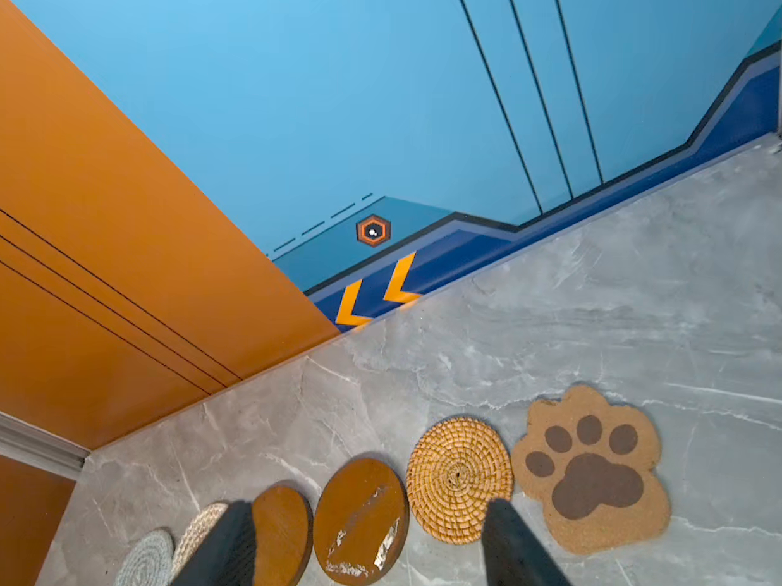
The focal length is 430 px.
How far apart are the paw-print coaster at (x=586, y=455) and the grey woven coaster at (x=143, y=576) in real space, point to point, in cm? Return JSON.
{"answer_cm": 54.9}

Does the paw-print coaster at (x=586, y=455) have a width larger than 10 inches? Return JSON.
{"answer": false}

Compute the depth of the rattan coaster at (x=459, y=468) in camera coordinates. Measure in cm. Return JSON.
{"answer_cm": 40.7}

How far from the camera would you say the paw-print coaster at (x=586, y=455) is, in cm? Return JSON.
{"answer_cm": 35.6}

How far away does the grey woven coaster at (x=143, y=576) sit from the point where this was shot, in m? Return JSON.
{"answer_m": 0.540}

